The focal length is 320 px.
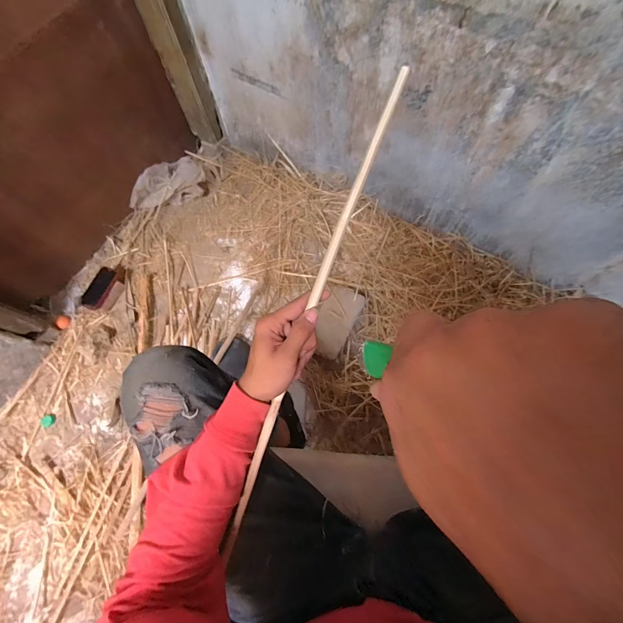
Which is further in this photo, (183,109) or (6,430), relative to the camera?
(183,109)

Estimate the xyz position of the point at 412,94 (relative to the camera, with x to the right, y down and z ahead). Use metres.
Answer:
(0.218, -0.468, 0.683)

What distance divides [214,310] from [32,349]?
0.506 m

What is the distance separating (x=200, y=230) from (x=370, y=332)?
66.1 centimetres

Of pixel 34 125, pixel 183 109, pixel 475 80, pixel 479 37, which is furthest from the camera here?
pixel 183 109

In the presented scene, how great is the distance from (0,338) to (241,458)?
84.3 cm

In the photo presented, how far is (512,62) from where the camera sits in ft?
1.815

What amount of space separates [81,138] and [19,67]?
0.185 m

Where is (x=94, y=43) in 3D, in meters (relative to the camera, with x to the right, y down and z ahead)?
(-0.540, -0.667, 0.791)

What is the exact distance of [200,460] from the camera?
13.99 inches

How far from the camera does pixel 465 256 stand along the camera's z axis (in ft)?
3.015

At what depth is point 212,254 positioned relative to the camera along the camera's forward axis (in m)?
1.048

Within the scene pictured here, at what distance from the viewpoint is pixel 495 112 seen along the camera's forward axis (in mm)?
629

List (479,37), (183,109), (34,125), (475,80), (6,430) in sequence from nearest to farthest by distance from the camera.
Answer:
(479,37)
(475,80)
(34,125)
(6,430)
(183,109)

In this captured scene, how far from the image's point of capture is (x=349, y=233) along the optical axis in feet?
3.379

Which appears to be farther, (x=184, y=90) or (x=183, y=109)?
(x=183, y=109)

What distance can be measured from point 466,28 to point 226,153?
86.4 cm

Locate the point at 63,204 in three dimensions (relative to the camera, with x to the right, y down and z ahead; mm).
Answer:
(-722, -312, 926)

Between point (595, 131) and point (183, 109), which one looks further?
point (183, 109)

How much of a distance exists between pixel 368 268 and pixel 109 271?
79.3 centimetres

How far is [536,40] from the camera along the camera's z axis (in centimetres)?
51.4

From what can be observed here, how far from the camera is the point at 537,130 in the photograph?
2.013ft

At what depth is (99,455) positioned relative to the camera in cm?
84.6
